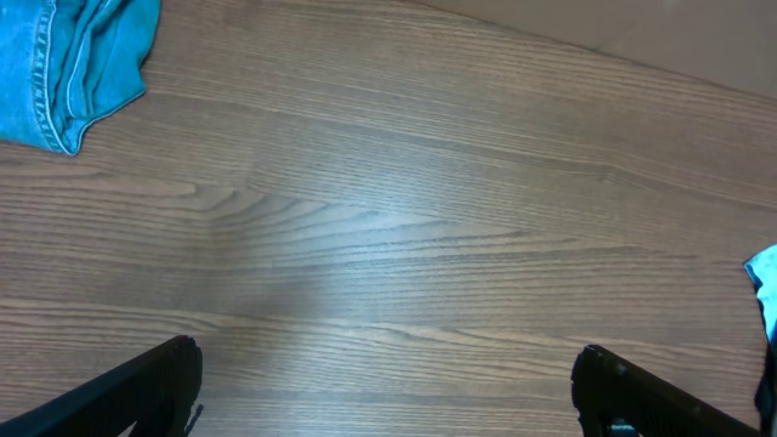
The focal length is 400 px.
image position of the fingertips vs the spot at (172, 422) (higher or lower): Higher.
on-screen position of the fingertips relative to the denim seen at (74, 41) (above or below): Below.
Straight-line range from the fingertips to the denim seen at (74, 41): 41.2cm.
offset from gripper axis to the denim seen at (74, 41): Left: 27.4cm; up: 6.2cm.
